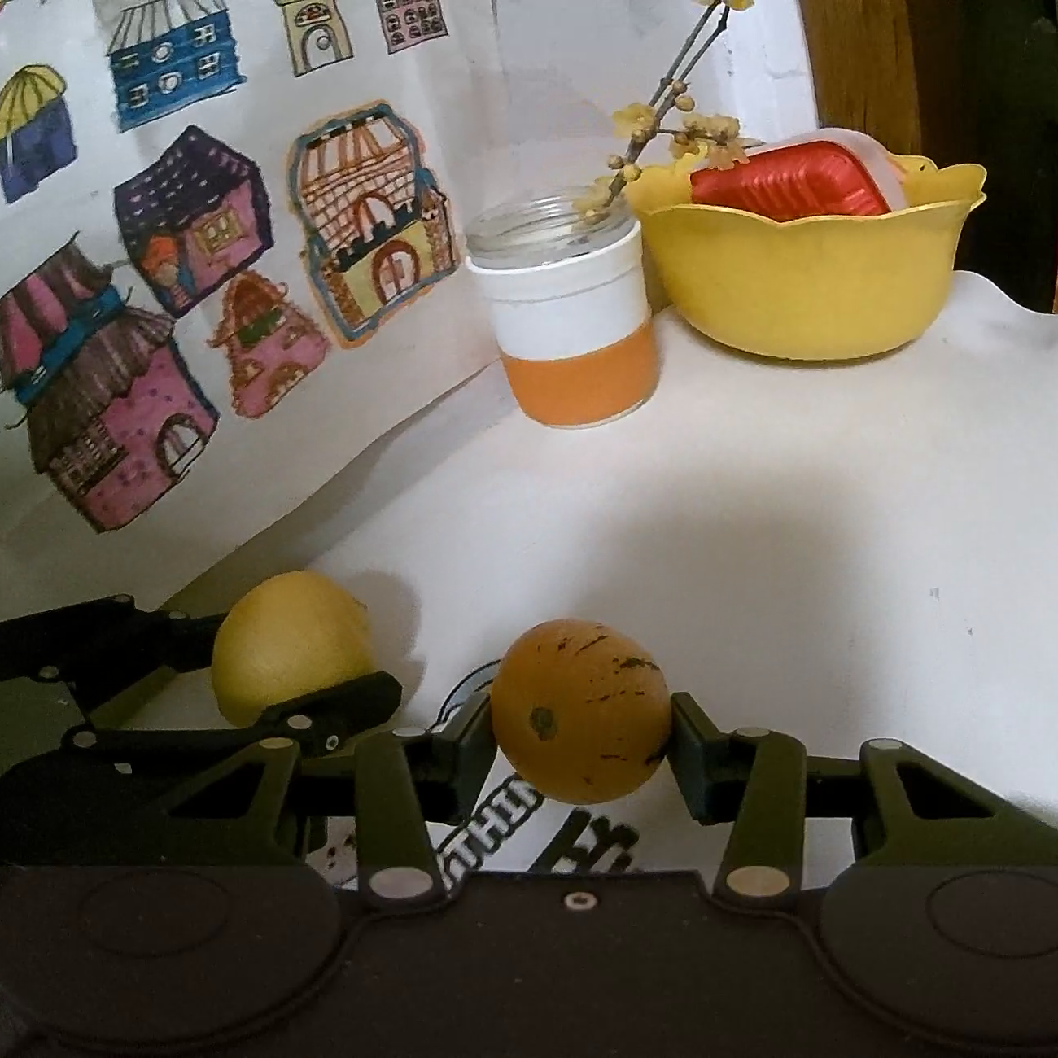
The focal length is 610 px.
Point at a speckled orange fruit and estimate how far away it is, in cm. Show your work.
Position in the image: (580, 699)
Opposite edges: (574, 619), (588, 804)
Size in the image = sqrt((588 - 574)^2 + (804 - 619)^2) = 186 px
True size: about 4.1 cm
Distance = focal length * true size / size in the image = 610 * 4.1 / 186 = 13.4 cm
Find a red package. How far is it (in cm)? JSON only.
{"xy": [815, 177], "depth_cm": 22.5}
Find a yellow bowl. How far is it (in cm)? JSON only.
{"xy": [815, 288], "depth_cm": 24.2}
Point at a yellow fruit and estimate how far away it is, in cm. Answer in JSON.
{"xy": [295, 637], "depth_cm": 17.4}
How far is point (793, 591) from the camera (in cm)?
20.8
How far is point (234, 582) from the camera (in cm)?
25.2
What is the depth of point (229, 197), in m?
0.17
